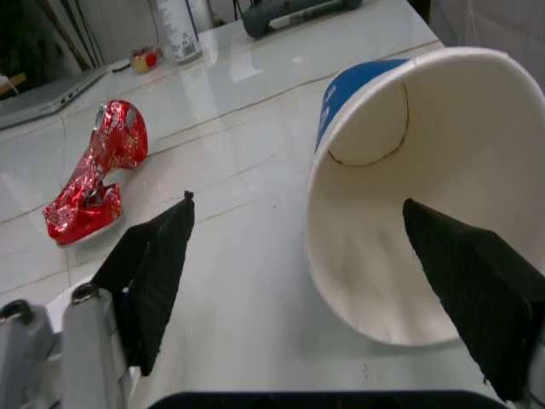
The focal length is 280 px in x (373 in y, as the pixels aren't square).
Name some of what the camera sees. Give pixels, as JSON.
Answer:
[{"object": "cup", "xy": [409, 195]}]

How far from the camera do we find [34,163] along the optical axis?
1.315ft

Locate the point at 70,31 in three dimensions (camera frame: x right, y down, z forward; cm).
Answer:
(-163.3, -105.9, 222.2)

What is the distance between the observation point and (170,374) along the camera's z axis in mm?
137

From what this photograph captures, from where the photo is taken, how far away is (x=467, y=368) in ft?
0.346

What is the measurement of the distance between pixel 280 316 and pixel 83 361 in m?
0.094

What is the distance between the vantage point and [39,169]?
0.381 m

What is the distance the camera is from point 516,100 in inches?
3.22

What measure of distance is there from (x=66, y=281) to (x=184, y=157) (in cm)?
12.9

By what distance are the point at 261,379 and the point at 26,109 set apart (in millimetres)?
719

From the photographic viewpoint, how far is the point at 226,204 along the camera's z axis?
8.36 inches

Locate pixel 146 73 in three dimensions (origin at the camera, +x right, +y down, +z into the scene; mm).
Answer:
(-253, -201, 561)

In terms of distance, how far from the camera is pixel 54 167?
36.8 centimetres

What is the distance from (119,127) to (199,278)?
16.5 cm

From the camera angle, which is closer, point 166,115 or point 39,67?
point 166,115

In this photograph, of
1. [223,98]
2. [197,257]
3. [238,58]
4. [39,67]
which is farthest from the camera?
[39,67]

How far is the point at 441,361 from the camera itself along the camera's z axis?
0.109 m

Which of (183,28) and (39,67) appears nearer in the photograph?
(183,28)
